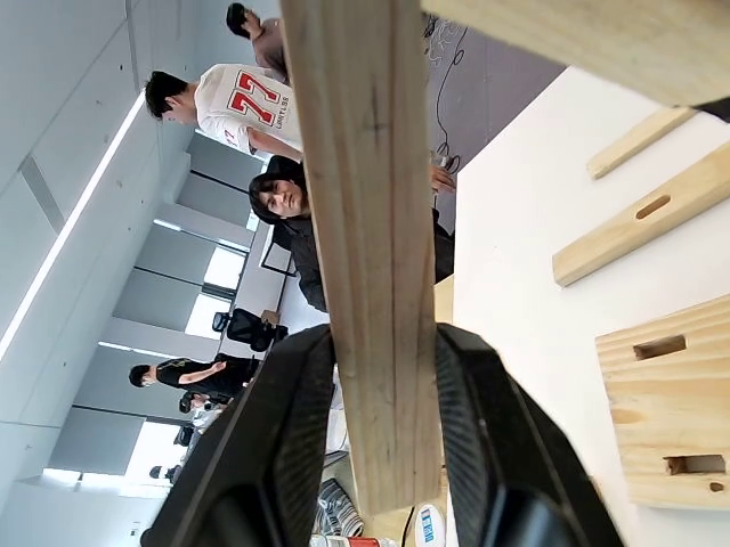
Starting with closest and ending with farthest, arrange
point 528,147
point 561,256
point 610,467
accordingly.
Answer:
point 610,467 → point 561,256 → point 528,147

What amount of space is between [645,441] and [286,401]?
1.021 feet

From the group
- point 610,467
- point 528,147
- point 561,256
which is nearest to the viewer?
point 610,467

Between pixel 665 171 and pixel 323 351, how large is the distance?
0.40 meters

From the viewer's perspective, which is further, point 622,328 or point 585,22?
point 622,328

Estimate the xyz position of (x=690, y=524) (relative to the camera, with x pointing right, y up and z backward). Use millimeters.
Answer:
(226, -161, -242)

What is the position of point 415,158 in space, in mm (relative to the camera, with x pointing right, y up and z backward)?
(8, 30, -74)

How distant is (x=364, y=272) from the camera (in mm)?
83

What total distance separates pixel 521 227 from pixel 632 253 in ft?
0.53

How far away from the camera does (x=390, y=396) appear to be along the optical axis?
0.333 feet

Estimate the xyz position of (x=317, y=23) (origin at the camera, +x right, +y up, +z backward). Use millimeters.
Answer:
(-11, 50, -62)

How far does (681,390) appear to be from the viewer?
0.828 feet

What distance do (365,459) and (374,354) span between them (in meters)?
0.04

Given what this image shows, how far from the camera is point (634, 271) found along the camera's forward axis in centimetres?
32.7

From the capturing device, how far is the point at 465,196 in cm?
61.6

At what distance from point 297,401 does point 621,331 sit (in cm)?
32.9

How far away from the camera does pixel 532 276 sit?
438 mm

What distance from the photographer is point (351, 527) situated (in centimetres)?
69.1

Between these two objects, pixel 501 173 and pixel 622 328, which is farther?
pixel 501 173

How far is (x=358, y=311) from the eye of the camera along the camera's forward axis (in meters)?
0.09

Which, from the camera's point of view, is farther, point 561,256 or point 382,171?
point 561,256

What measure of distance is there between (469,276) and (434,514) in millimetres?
352

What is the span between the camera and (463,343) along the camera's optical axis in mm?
82
